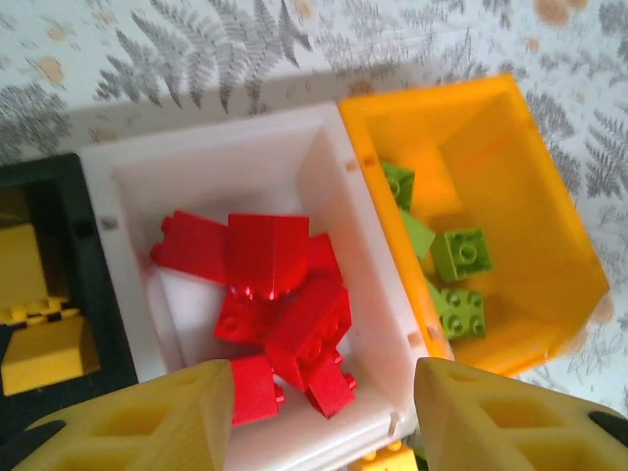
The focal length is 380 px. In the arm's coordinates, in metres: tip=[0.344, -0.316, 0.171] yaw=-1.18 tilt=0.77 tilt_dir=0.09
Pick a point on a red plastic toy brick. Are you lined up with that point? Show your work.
Red plastic toy brick: pixel (192, 247)
Where the gripper would land, going straight down: (267, 360)
Gap right in the picture ≈ -0.039 m
Gap up in the picture ≈ 0.057 m
Picture right, in the arm's axes = (cos(yaw), sin(yaw)) = (cos(-1.18), sin(-1.18)) = (0.381, -0.925)
Picture up, in the arm's axes = (-sin(yaw), cos(yaw)) = (0.925, 0.381)
Move = gap right × picture right + gap up × picture up = -0.039 × (0.381, -0.925) + 0.057 × (0.925, 0.381) = (0.038, 0.058) m
Target = tip + move = (0.344, -0.316) + (0.038, 0.058) = (0.382, -0.258) m
Length of the move = √(0.038² + 0.058²) = 0.069 m
Lined up (within 0.02 m)? 0.069 ≥ 0.02, so no
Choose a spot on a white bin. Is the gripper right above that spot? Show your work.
White bin: pixel (288, 162)
Where the gripper would land, going straight down: (267, 360)
Gap right in the picture ≈ 0.010 m
Gap up in the picture ≈ 0.109 m
Picture right, in the arm's axes = (cos(yaw), sin(yaw)) = (cos(-1.18), sin(-1.18)) = (0.381, -0.925)
Picture up, in the arm's axes = (-sin(yaw), cos(yaw)) = (0.925, 0.381)
Move = gap right × picture right + gap up × picture up = 0.010 × (0.381, -0.925) + 0.109 × (0.925, 0.381) = (0.105, 0.032) m
Target = tip + move = (0.344, -0.316) + (0.105, 0.032) = (0.449, -0.284) m
Length of the move = √(0.105² + 0.032²) = 0.110 m
Lined up (within 0.02 m)? 0.110 ≥ 0.02, so no
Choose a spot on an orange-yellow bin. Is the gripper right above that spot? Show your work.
Orange-yellow bin: pixel (469, 139)
Where the gripper would land, going straight down: (267, 360)
Gap right in the picture ≈ 0.139 m
Gap up in the picture ≈ 0.142 m
Picture right, in the arm's axes = (cos(yaw), sin(yaw)) = (cos(-1.18), sin(-1.18)) = (0.381, -0.925)
Picture up, in the arm's axes = (-sin(yaw), cos(yaw)) = (0.925, 0.381)
Move = gap right × picture right + gap up × picture up = 0.139 × (0.381, -0.925) + 0.142 × (0.925, 0.381) = (0.184, -0.074) m
Target = tip + move = (0.344, -0.316) + (0.184, -0.074) = (0.528, -0.390) m
Length of the move = √(0.184² + (-0.074)²) = 0.198 m
Lined up (within 0.02 m)? 0.198 ≥ 0.02, so no
